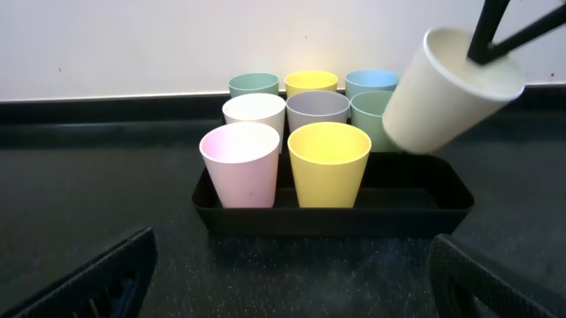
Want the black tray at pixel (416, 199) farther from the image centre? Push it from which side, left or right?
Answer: left
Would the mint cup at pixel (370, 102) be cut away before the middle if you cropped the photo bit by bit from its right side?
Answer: yes
